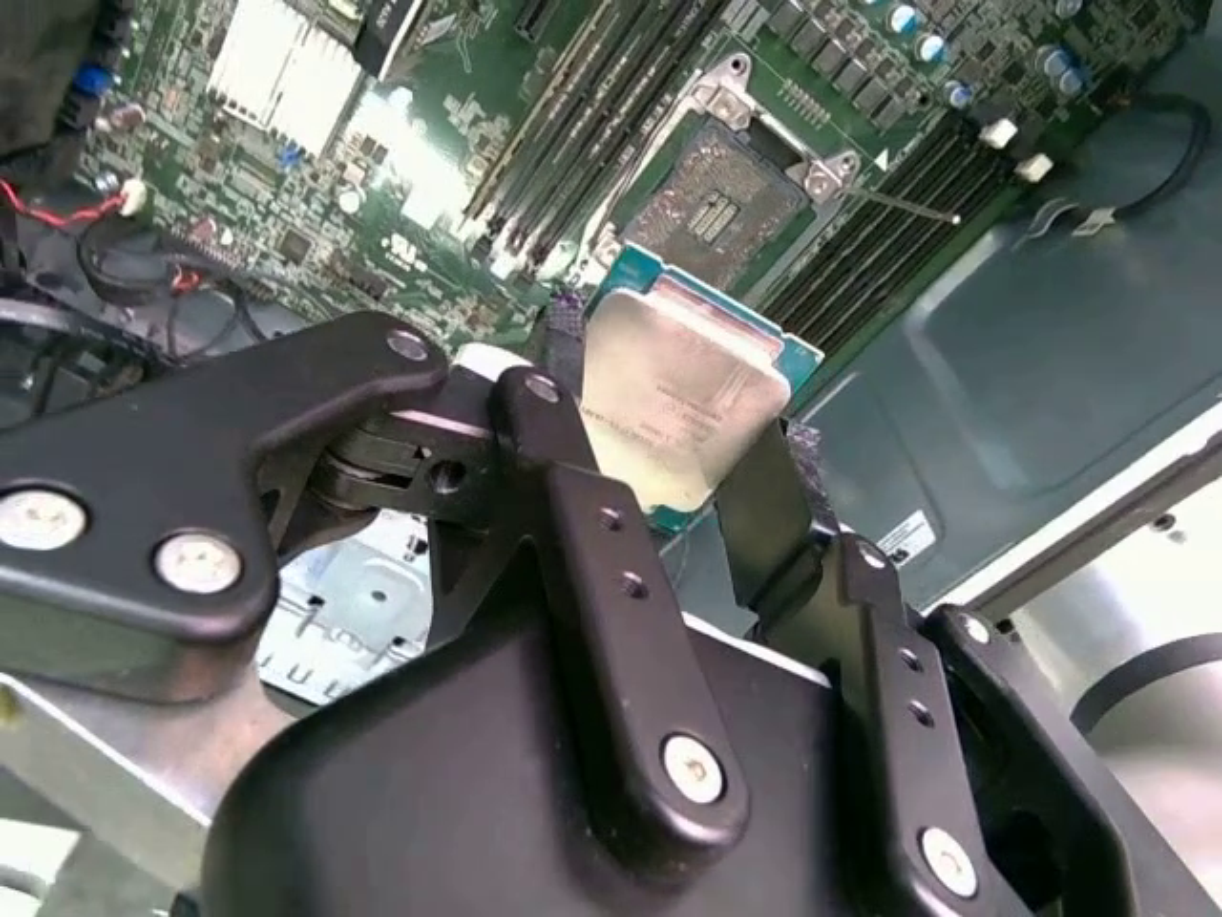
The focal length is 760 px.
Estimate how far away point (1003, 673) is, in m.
0.103
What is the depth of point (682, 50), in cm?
26.6
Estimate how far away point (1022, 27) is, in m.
0.260
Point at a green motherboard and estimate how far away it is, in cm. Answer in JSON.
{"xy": [808, 153], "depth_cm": 28.4}
